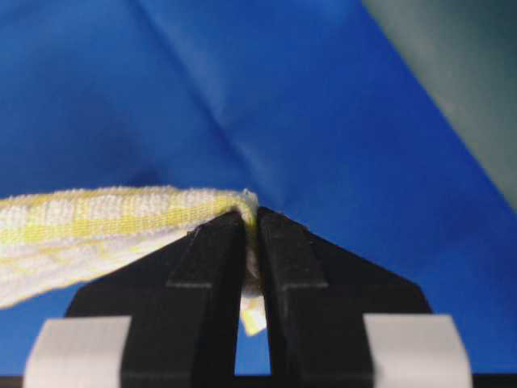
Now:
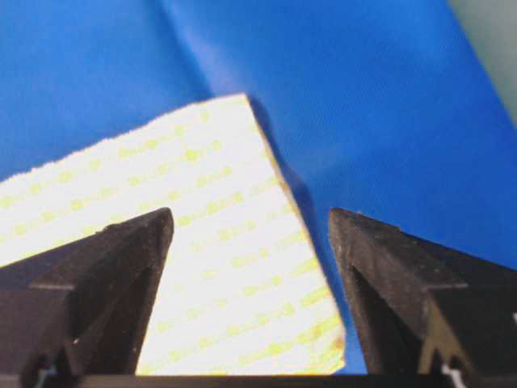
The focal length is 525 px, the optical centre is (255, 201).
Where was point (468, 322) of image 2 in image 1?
on the gripper
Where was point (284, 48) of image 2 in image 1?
[229, 18]
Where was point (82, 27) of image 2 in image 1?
[79, 20]
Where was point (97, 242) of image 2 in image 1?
on the gripper
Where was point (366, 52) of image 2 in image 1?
[290, 14]
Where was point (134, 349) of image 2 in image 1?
on the gripper
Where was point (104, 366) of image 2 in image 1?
on the gripper
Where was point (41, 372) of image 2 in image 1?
on the gripper
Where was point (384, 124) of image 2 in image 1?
[307, 62]
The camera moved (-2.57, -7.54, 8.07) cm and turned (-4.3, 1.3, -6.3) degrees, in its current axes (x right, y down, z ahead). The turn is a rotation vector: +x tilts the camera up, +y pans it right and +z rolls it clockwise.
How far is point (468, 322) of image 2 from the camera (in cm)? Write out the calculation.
In image 1: it moves with the camera, so can't triangulate
Estimated depth ≈ 8.0 cm
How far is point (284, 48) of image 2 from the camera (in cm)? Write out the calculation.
In image 1: (229, 18)
Lens distortion: small
Without the rotation = (229, 18) rotated by (4.3, -1.3, 6.3) degrees = (239, -30)
Disparity in y = -30 − 48 = -78 px
Pixels from centre = -30 − 201 = -231 px
Depth = (focal length × move down − pixels from centre × move ahead) / disparity = (525 × (-7.54) − (-231) × 8.07) / (-78) = (-3958.5 − (-1864.17)) / (-78) = -2094.33 / (-78) = 26.9 cm
